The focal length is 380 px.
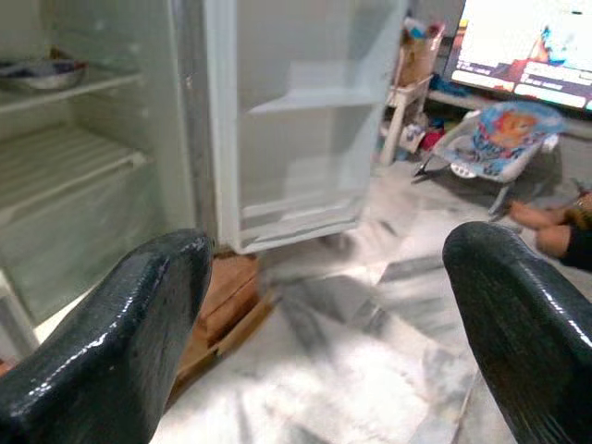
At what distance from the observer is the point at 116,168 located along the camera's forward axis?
768 millimetres

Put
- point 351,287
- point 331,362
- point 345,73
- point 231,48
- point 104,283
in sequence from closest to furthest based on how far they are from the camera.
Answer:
point 104,283
point 231,48
point 345,73
point 331,362
point 351,287

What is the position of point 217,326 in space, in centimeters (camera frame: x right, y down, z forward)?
(-19.1, 26.7, 92.1)

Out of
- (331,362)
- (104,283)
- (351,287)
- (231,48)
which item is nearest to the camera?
(104,283)

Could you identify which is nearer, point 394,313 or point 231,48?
point 231,48

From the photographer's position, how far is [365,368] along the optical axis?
3.123ft

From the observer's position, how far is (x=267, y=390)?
2.918 feet

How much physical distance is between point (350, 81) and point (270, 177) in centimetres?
27.2

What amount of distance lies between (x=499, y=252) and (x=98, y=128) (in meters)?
0.944

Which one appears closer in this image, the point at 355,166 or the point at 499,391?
the point at 499,391

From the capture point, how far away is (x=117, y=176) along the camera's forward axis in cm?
77.1

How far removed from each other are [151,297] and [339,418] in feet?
2.976

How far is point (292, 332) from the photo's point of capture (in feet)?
3.359

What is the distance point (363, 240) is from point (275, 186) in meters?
0.599

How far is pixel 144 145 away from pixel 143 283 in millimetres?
815

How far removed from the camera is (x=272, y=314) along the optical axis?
3.509ft

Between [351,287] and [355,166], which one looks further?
[351,287]

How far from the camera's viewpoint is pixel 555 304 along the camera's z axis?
6.3cm

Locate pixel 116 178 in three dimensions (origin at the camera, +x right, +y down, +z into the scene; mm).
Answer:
(-369, -82, 769)

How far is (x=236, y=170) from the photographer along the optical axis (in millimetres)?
772

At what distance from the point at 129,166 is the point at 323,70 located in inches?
17.85

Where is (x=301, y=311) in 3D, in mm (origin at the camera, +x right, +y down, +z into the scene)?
(15, 268, 1085)

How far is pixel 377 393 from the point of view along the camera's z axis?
2.955 feet
